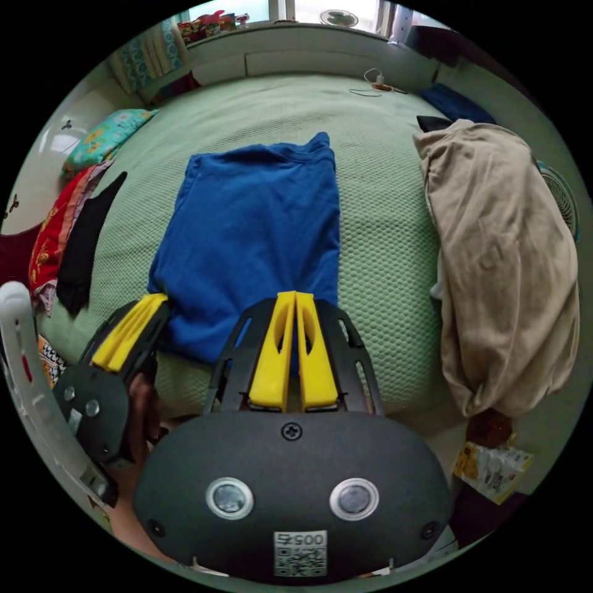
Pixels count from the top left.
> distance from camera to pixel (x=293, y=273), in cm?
18.2cm.
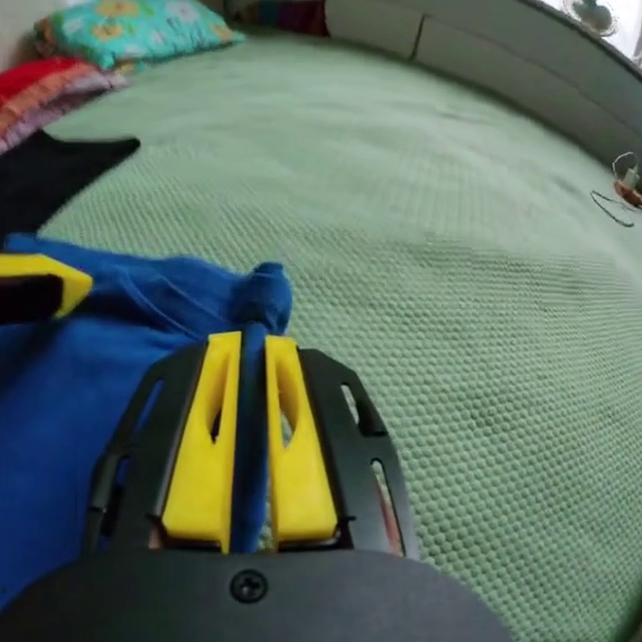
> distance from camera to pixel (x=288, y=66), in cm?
60.9cm.
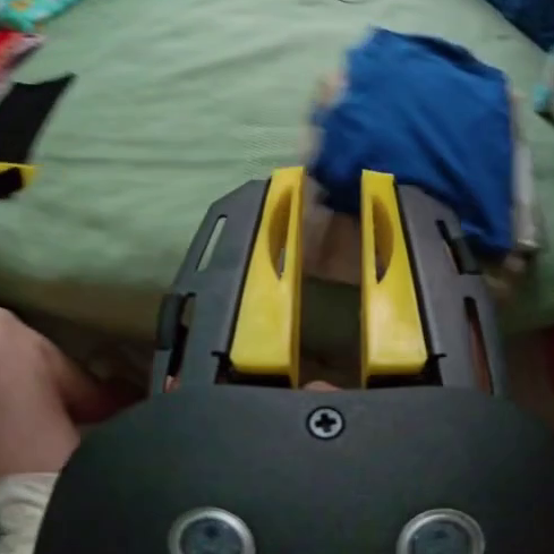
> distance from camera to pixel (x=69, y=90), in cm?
60.9cm.
